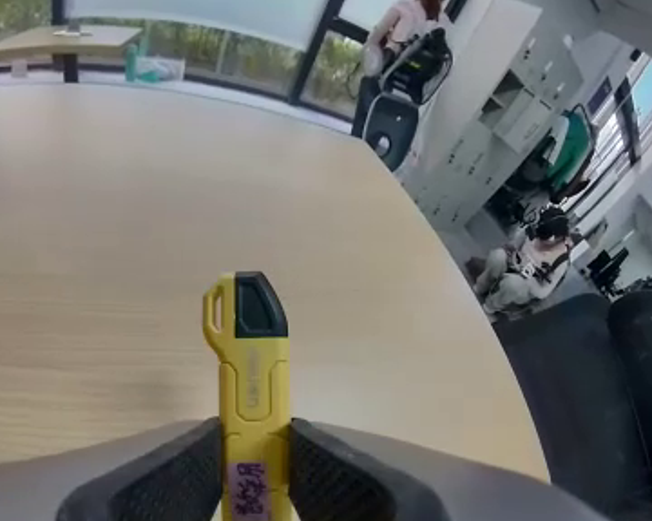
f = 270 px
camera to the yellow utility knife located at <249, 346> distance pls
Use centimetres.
10.1 cm, roughly.

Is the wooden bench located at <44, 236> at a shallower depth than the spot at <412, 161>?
Yes

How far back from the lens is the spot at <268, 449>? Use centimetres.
It's roughly 9.1 cm from the lens.

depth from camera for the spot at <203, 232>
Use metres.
That's 0.248 m.

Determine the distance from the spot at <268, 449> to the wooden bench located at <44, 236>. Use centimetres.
It's about 24.8 cm.

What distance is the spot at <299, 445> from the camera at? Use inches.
I'd say 3.5 in.

